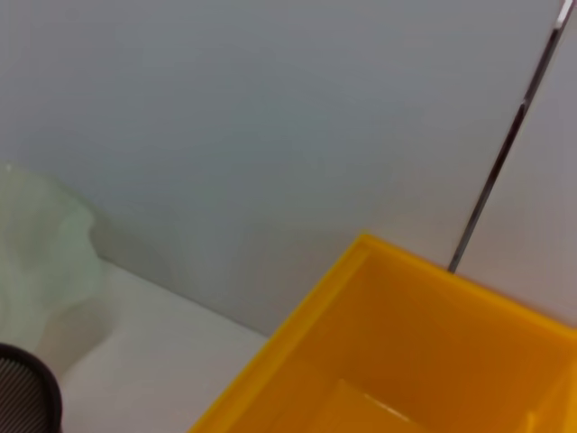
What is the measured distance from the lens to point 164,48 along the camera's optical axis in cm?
31.3

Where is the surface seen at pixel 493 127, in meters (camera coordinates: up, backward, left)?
(0.042, -0.259, -0.094)

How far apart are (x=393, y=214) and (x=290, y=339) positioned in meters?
0.096

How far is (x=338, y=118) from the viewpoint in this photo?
29.0cm

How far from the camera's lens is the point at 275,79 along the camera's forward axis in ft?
0.965

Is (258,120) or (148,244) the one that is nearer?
(258,120)

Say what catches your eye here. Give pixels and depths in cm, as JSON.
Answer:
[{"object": "bin", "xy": [405, 361], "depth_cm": 33.8}]

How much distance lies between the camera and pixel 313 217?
330 mm

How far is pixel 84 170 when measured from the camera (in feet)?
1.292

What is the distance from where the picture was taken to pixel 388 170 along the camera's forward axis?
0.963 ft

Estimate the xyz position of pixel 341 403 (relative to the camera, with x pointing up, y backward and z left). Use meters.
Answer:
(-0.123, -0.362, -0.031)

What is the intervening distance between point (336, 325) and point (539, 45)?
0.171 meters

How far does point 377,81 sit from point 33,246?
0.280m

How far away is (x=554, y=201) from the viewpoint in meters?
0.264

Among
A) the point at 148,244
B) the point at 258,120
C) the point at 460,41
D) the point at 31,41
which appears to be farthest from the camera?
the point at 148,244

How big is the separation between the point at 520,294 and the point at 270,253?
0.152 m

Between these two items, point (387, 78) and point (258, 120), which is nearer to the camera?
point (387, 78)

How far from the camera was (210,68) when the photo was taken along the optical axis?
1.008 ft
